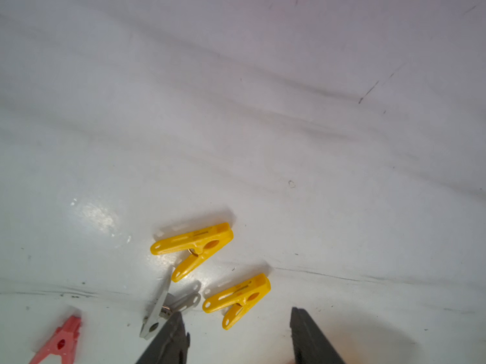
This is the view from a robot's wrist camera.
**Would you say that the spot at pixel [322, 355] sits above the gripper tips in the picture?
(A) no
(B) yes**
A

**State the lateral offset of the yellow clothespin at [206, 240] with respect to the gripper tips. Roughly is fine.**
17 millimeters left

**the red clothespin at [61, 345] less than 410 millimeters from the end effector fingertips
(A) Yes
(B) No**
A

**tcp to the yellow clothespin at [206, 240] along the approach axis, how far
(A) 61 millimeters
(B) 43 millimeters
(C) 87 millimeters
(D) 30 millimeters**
A

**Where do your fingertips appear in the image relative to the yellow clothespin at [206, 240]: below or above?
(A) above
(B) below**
B

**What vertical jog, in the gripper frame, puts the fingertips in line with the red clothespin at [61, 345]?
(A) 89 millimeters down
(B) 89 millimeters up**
A

